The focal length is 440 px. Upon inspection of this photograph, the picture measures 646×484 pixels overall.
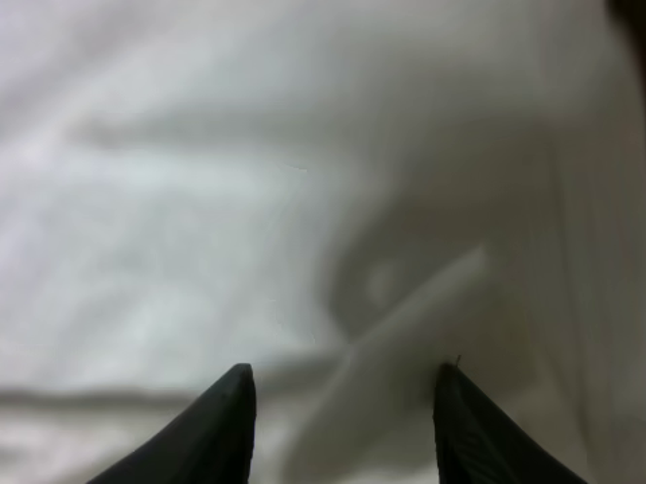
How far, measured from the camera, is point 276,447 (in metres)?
0.13

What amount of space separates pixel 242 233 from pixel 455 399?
0.08 metres

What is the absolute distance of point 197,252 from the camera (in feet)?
0.47

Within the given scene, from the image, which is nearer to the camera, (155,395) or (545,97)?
(545,97)

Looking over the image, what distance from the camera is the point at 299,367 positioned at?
5.14 inches

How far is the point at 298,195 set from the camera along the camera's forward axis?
0.430 ft

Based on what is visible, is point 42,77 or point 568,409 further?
point 42,77

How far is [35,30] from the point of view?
173 millimetres

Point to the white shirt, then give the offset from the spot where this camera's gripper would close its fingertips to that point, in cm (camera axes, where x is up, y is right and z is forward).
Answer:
(255,202), offset (4.7, -2.6, 4.2)

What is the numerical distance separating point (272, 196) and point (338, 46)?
1.90 inches

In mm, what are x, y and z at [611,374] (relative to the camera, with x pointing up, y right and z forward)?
(-32, 69, 101)

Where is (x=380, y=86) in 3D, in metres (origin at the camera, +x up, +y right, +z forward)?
(0.044, 0.016, 0.122)

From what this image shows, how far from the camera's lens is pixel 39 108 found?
0.17m

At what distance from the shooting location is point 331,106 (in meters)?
0.13

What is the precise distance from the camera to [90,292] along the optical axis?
0.16 meters

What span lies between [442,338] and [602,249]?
0.04m

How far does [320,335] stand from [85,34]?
0.458 ft

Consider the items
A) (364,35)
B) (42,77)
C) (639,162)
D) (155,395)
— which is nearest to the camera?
(639,162)
